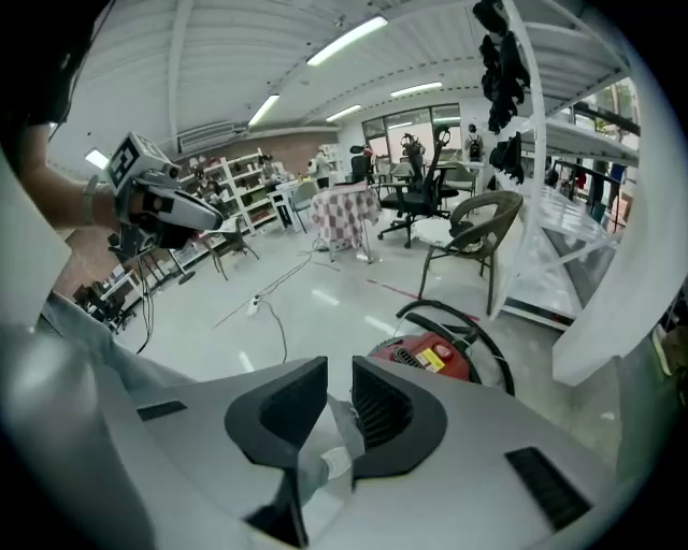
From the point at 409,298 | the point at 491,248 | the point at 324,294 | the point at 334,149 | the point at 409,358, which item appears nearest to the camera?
the point at 409,358

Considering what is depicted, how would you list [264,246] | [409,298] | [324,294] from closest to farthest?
[409,298] → [324,294] → [264,246]

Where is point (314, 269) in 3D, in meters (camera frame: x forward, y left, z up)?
(1.601, 0.266, 0.086)

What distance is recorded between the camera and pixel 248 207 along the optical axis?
3.399 m

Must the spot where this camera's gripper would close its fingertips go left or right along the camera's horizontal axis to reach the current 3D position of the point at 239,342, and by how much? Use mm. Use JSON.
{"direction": "left", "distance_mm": 738}

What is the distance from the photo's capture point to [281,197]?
102.48 inches

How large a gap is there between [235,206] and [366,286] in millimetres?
3692

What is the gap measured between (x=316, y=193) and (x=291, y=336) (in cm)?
212.3

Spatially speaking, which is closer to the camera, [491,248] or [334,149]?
[491,248]

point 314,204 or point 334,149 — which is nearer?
point 314,204

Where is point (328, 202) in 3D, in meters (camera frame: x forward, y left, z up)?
(1.129, 0.093, 0.555)

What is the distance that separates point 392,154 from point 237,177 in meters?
4.354

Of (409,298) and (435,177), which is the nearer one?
(409,298)

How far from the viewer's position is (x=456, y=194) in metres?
1.520

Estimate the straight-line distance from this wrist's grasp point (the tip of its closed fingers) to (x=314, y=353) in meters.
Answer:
0.876

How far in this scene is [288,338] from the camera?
0.992 metres

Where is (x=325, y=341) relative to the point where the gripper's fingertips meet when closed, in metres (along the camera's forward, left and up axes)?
(0.830, 0.089, -0.328)

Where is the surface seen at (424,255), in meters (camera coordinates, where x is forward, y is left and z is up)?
(1.417, -0.778, 0.213)

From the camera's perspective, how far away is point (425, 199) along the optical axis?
1325 millimetres

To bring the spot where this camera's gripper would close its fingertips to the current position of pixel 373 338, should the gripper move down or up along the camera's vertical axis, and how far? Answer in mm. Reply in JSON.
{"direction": "down", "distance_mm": 297}

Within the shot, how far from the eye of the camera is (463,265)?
1172mm

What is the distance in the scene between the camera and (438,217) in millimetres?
1868

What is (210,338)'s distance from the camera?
109.3cm

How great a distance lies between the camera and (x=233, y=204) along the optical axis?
10.344 ft

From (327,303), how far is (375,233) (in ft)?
3.998

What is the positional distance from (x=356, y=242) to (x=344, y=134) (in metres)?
5.413

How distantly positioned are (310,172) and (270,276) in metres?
4.136
